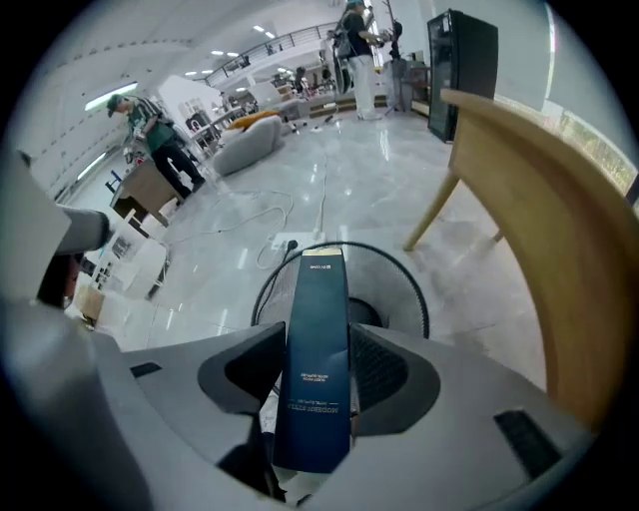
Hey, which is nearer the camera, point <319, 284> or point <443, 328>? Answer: point <319, 284>
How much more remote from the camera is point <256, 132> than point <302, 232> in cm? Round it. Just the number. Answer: 49
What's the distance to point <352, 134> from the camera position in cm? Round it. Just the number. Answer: 122
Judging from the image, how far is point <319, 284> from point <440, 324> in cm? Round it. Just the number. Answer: 43
